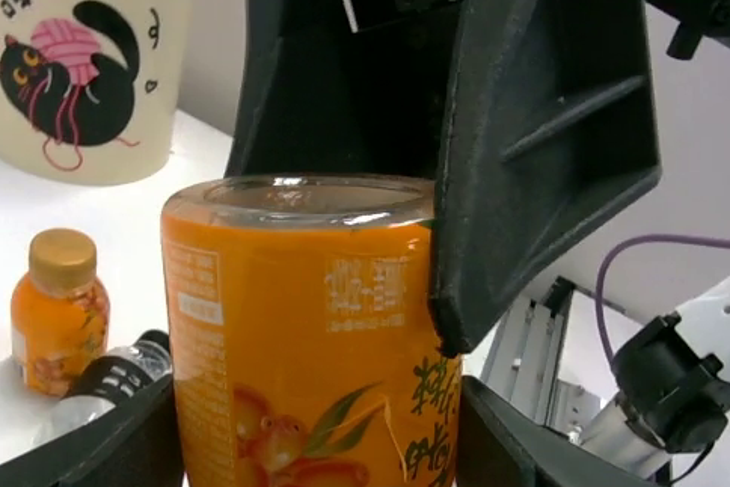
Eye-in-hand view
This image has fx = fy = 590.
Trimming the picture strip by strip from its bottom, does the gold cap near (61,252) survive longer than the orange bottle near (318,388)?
Yes
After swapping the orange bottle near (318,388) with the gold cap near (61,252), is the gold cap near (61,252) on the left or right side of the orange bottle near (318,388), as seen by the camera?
Right
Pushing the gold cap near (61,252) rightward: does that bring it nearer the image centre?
Yes
